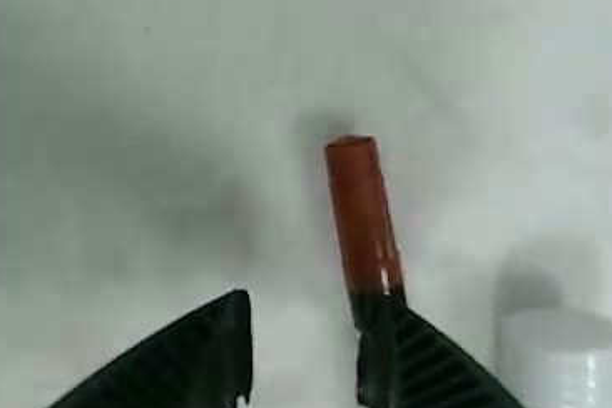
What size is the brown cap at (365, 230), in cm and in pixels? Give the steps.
Real span ~ 2.8 cm
Edge pixels: (349, 135), (376, 292)
Apparent span = sqrt((376 - 349)**2 + (292 - 135)**2) = 159 px
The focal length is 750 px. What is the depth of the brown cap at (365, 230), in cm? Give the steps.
Depth = focal length * real span / apparent span = 750 * 2.8 / 159 = 13.2 cm
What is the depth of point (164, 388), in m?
0.10
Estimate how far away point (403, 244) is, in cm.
14.3
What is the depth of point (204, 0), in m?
0.13
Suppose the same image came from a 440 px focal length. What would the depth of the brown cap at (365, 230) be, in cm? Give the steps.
Depth = focal length * real span / apparent span = 440 * 2.8 / 159 = 7.7 cm
